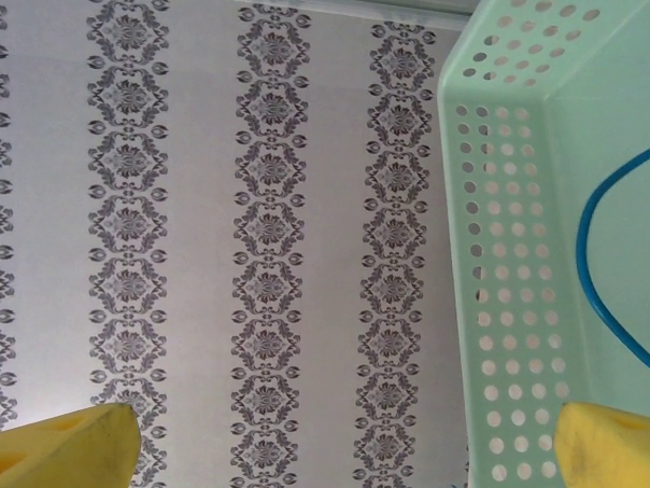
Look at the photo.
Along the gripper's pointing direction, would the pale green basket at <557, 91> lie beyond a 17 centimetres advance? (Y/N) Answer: Y
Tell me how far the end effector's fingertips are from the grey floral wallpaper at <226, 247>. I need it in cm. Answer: about 36 centimetres
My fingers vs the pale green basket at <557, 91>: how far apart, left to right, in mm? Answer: right: 149 millimetres
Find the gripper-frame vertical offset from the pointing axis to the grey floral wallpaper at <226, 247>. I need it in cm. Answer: down: 10 centimetres
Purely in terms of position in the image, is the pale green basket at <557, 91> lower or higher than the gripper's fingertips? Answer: higher
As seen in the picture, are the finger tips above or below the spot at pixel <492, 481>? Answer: above
